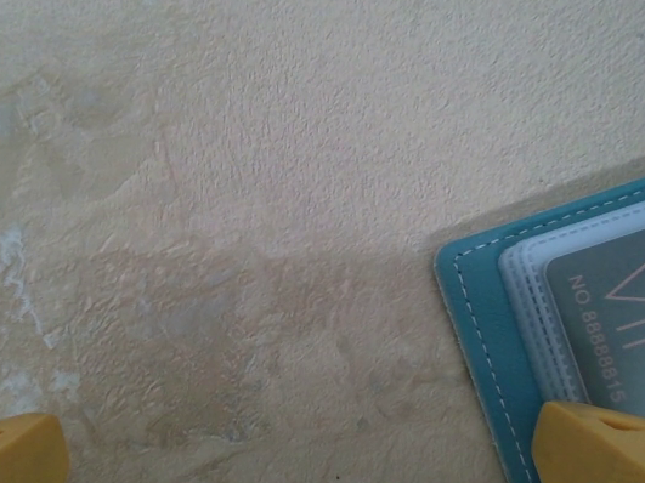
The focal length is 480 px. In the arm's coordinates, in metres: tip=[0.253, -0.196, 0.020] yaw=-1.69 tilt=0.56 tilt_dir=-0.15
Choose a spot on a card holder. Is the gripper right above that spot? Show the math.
Card holder: at (520, 344)
Where the gripper would land: (293, 421)
Offset right in the image ~ 0.045 m
Offset up in the image ~ 0.017 m
Image right, in the arm's axes = (cos(yaw), sin(yaw)) = (cos(-1.69), sin(-1.69)) = (-0.119, -0.993)
Image up, in the arm's axes = (-sin(yaw), cos(yaw)) = (0.993, -0.119)
Move = offset right * image right + offset up * image up = 0.045 * (-0.119, -0.993) + 0.017 * (0.993, -0.119) = (0.012, -0.047) m
Goal = tip + move = (0.253, -0.196) + (0.012, -0.047) = (0.265, -0.243) m
Distance to move = sqrt(0.012**2 + (-0.047)**2) = 0.049 m
Lined up (within 0.02 m)? 0.049 >= 0.02, so no
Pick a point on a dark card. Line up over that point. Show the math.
Dark card: at (617, 288)
Where the gripper would land: (293, 421)
Offset right in the image ~ 0.062 m
Offset up in the image ~ 0.028 m
Image right, in the arm's axes = (cos(yaw), sin(yaw)) = (cos(-1.69), sin(-1.69)) = (-0.119, -0.993)
Image up, in the arm's axes = (-sin(yaw), cos(yaw)) = (0.993, -0.119)
Move = offset right * image right + offset up * image up = 0.062 * (-0.119, -0.993) + 0.028 * (0.993, -0.119) = (0.020, -0.065) m
Goal = tip + move = (0.253, -0.196) + (0.020, -0.065) = (0.273, -0.261) m
Distance to move = sqrt(0.020**2 + (-0.065)**2) = 0.068 m
Lined up before moving (within 0.02 m)? 0.068 >= 0.02, so no
